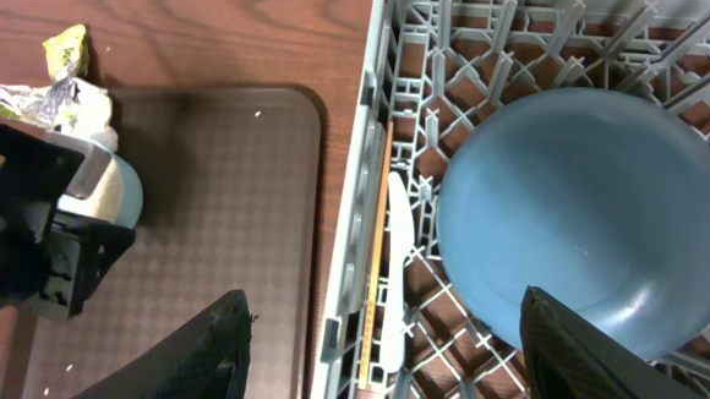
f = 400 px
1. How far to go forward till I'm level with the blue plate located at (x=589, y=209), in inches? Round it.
5 inches
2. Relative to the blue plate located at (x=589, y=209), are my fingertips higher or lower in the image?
lower
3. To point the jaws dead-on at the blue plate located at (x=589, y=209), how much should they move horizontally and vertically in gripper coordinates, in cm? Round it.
12 centimetres right and 5 centimetres down
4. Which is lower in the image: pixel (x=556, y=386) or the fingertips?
pixel (x=556, y=386)
